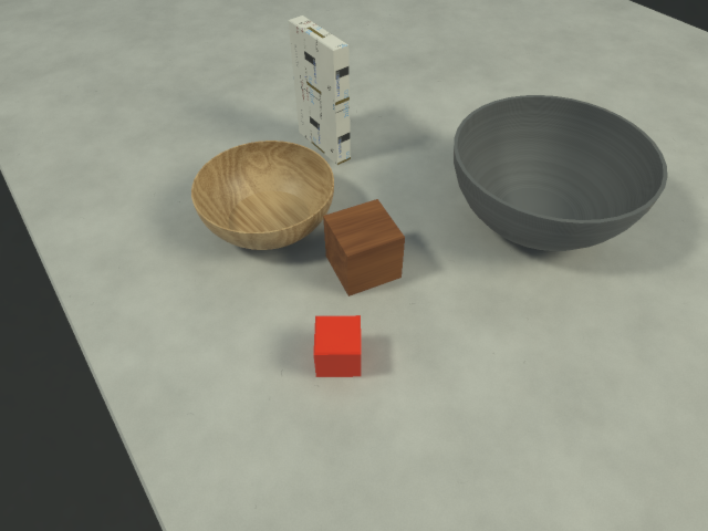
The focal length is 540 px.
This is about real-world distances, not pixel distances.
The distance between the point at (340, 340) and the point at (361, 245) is 2.9 inches.
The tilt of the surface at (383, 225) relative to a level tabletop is 0°.
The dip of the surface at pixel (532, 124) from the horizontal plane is 71°.
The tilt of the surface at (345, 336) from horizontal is 0°.
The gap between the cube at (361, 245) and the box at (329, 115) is 4.1 inches.
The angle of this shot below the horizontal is 49°.
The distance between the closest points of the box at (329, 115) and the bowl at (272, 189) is 1.5 inches.
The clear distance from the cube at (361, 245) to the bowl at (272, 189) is 0.3 inches.
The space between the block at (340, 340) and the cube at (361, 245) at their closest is 1.6 inches.
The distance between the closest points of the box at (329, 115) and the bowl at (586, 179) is 4.0 inches.
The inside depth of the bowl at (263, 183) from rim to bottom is 1.5 inches.
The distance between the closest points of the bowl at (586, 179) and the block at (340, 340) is 4.9 inches.
